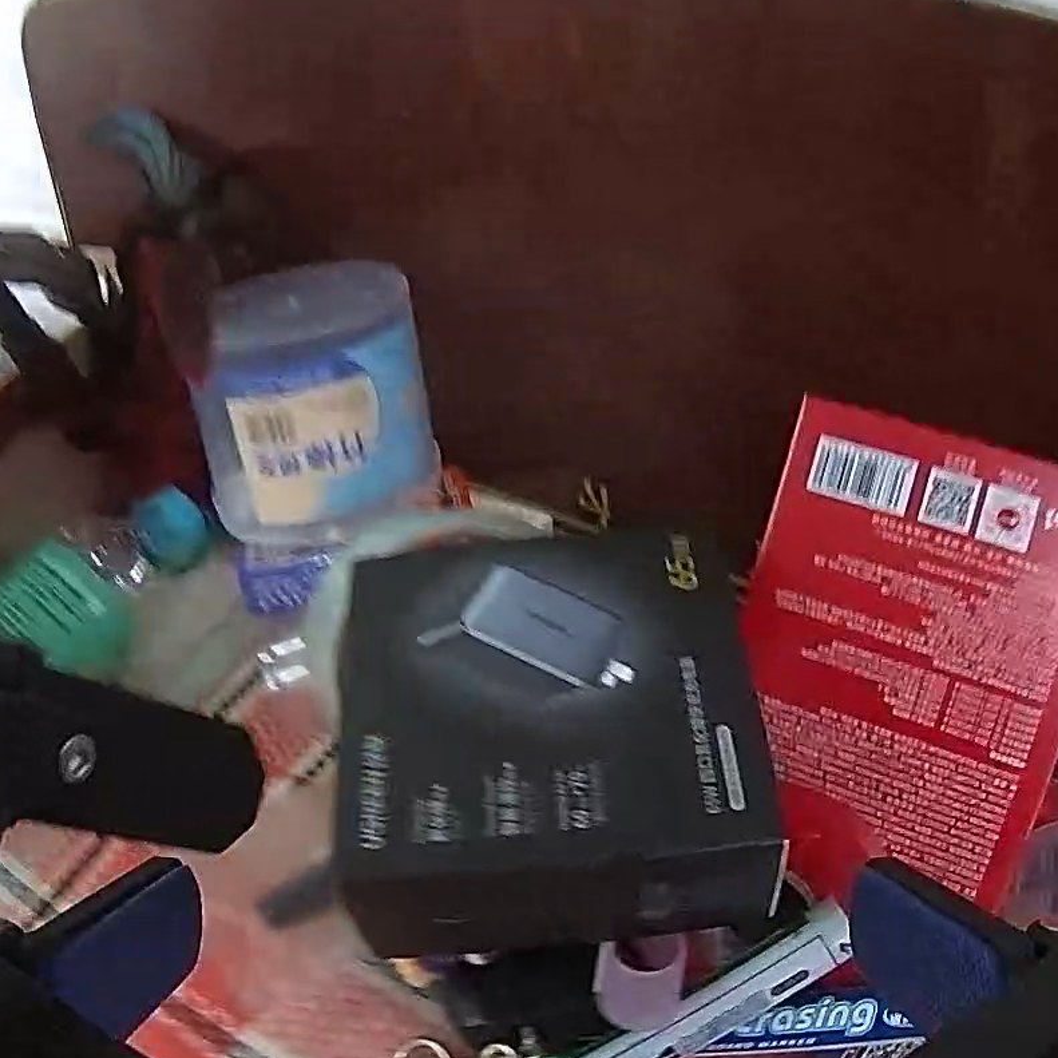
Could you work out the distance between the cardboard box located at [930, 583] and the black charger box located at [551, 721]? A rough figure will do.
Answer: 0.12 m
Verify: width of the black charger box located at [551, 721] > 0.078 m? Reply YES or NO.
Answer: YES
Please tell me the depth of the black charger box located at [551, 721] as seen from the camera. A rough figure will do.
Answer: 0.23 m
